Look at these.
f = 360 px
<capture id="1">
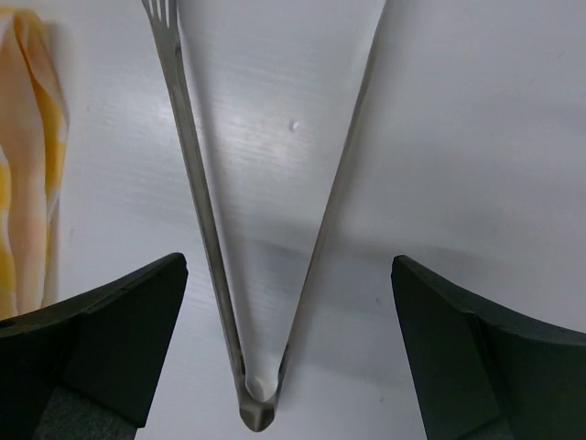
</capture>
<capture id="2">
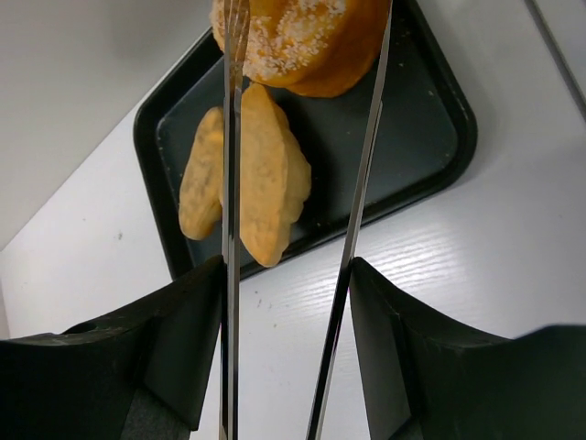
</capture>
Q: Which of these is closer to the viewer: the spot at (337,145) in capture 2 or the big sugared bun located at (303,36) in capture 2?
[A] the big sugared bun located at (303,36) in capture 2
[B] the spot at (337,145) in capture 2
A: A
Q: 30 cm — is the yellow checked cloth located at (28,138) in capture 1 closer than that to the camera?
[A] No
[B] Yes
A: B
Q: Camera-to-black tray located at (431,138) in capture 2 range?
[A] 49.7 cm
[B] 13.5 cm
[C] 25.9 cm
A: C
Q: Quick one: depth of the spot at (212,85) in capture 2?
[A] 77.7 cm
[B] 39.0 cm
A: B
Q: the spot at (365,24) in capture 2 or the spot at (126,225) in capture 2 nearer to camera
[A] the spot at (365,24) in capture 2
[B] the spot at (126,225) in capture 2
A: A
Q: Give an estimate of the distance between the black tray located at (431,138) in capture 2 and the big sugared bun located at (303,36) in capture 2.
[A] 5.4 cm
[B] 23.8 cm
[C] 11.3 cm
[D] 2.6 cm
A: C
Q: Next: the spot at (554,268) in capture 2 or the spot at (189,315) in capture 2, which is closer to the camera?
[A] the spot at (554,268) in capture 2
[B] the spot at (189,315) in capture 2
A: B
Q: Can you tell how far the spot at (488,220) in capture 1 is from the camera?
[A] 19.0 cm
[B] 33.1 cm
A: A
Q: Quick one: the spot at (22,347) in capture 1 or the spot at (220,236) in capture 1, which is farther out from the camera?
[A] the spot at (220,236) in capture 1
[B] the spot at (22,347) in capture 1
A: A
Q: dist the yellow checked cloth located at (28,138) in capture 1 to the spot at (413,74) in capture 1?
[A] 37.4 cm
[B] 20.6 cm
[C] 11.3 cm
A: B
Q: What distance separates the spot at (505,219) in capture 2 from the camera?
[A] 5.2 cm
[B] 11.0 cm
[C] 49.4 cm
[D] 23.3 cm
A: D
